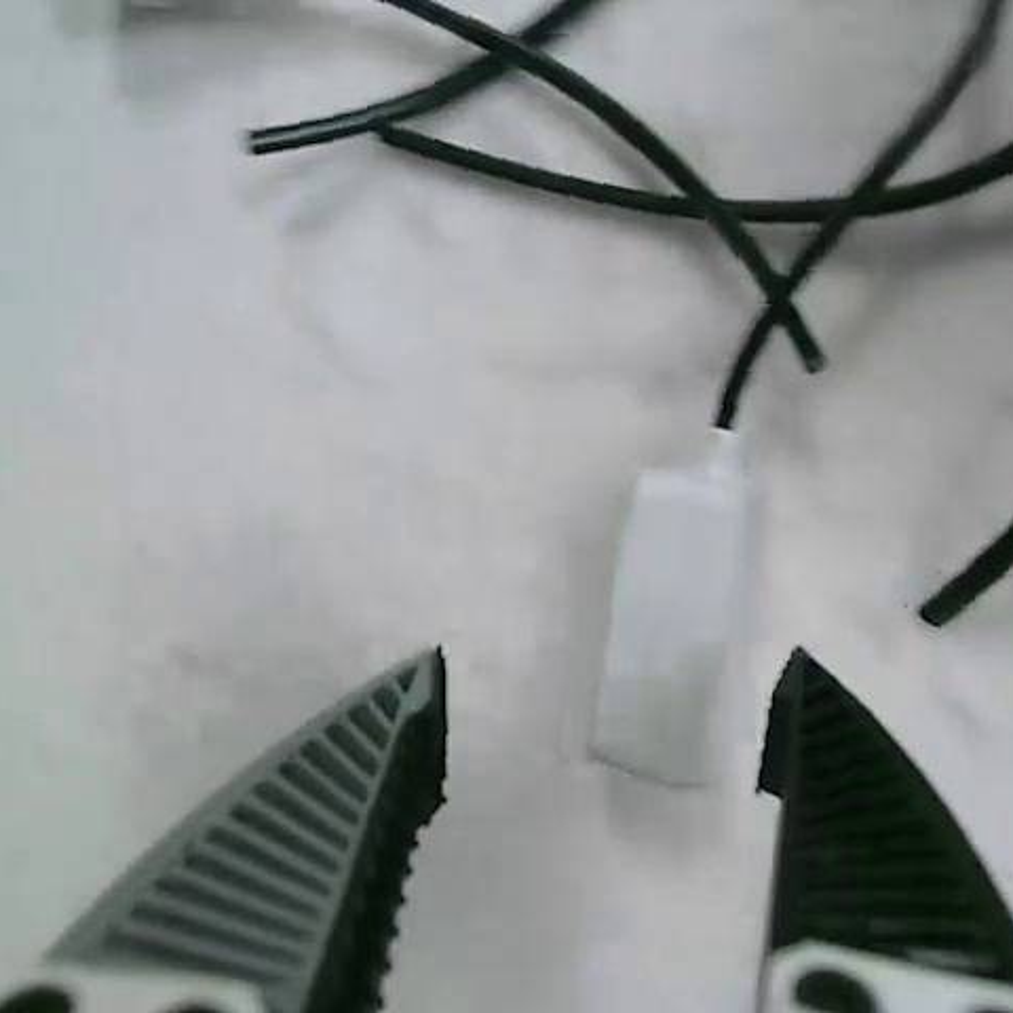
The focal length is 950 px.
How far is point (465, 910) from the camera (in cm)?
19.5
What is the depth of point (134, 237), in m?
0.223
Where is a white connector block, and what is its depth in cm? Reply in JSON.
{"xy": [676, 613], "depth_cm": 16.7}
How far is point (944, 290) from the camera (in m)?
0.158
